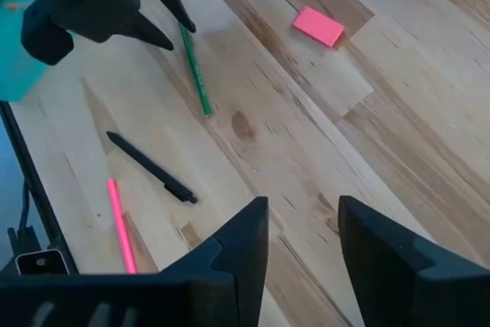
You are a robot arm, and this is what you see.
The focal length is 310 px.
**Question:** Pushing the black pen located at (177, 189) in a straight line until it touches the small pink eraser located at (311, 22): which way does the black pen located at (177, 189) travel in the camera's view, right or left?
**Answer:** right

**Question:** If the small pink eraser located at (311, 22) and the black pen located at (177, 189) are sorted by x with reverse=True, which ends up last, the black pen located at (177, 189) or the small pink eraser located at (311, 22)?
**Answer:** the black pen

